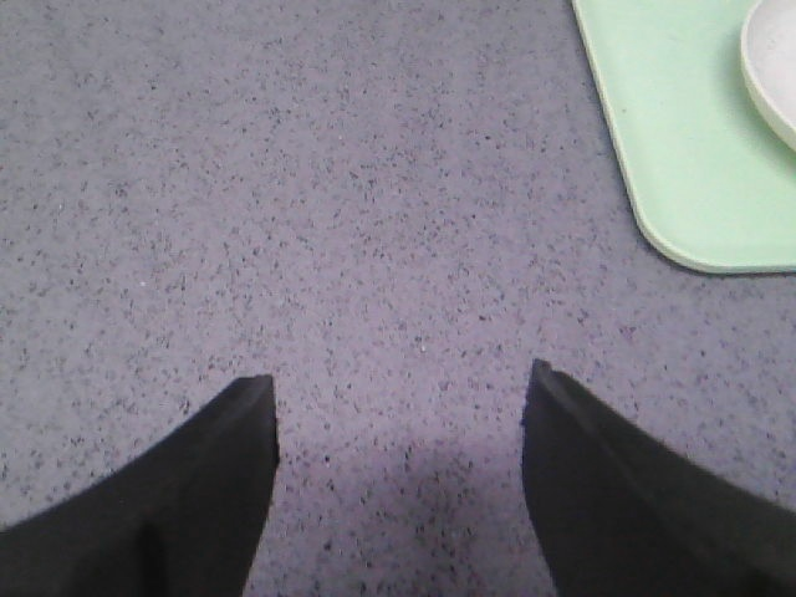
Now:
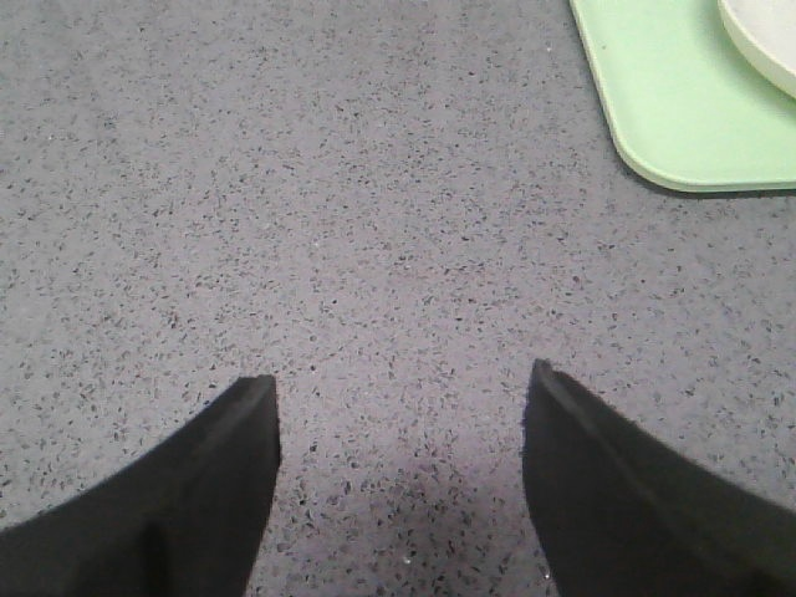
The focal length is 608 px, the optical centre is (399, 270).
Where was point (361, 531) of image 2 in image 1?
out of view
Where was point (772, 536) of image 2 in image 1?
on the gripper
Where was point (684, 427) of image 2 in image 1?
hidden
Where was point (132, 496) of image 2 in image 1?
on the gripper
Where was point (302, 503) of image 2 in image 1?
out of view
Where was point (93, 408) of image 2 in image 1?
hidden
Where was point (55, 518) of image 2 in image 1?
on the gripper
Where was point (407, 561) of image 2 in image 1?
out of view
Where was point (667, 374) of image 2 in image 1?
hidden
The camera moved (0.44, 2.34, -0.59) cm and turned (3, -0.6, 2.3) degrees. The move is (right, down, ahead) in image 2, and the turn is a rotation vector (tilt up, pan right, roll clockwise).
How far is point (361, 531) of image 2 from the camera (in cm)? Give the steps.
Same point in image 1: out of view, so can't triangulate
Estimated depth: about 21.6 cm
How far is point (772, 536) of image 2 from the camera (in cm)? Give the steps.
Same point in image 1: it moves with the camera, so can't triangulate
Estimated depth: about 6.4 cm
